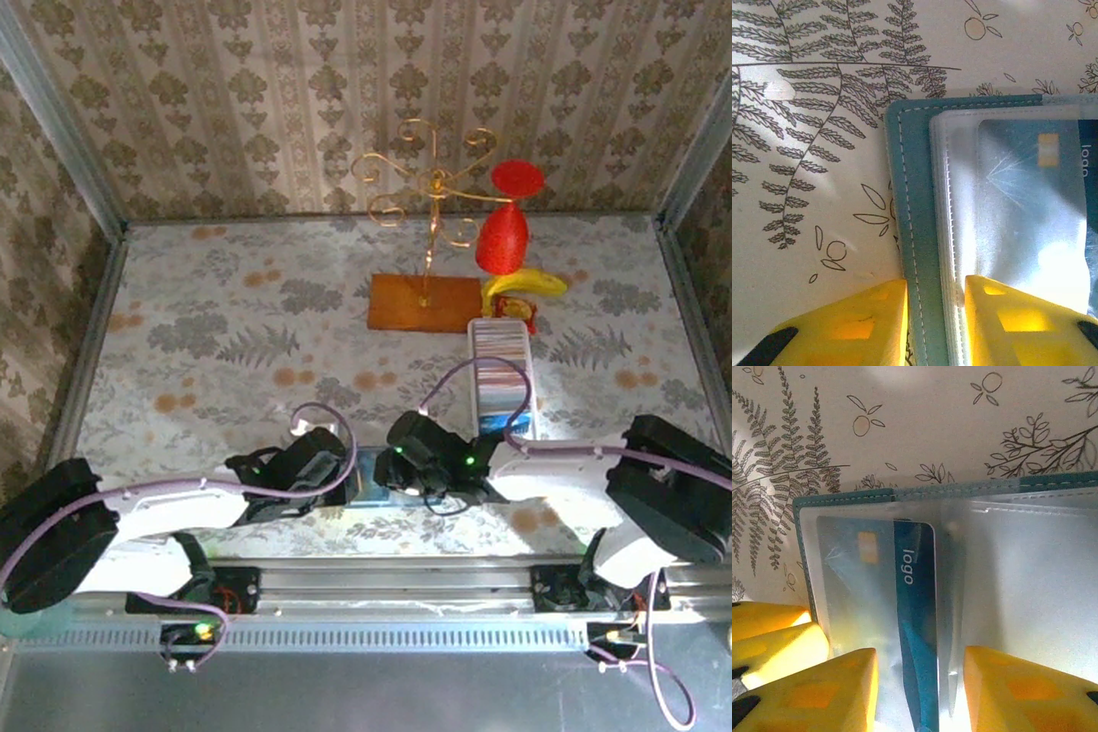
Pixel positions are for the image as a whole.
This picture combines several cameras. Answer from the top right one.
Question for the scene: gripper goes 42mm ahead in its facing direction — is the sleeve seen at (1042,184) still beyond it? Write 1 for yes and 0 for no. 0
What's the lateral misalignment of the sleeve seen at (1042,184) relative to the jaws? Right 0.04m
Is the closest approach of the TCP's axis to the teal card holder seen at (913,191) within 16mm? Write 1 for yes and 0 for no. 0
